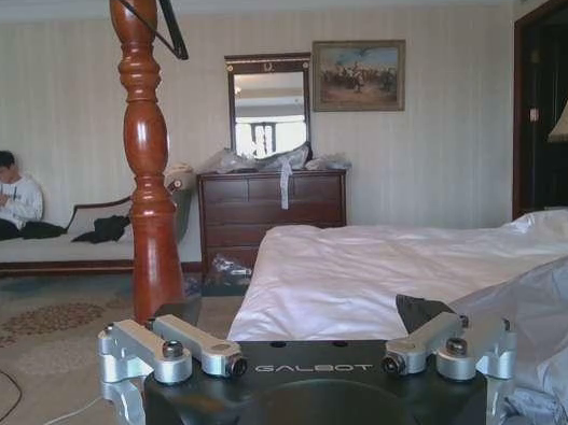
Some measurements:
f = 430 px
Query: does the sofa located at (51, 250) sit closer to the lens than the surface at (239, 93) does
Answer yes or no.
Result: Yes.
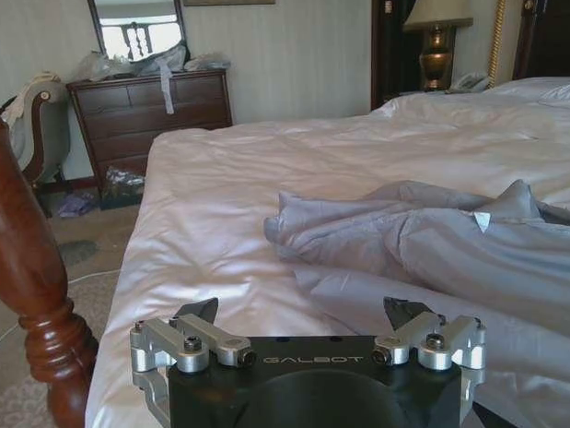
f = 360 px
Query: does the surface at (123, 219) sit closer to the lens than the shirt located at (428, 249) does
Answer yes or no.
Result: No.
